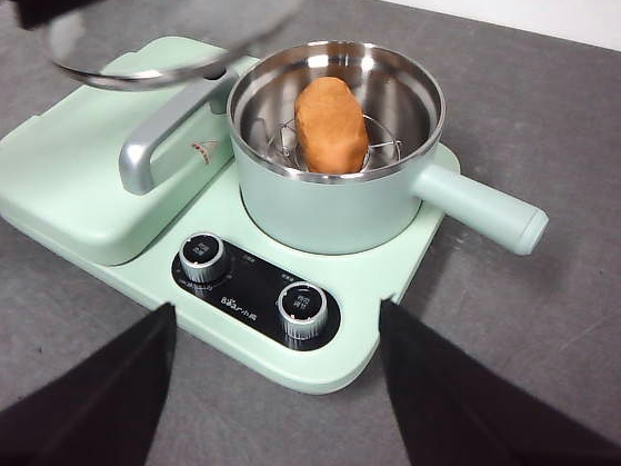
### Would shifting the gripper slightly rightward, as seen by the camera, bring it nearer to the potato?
yes

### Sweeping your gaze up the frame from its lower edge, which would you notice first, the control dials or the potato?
the control dials

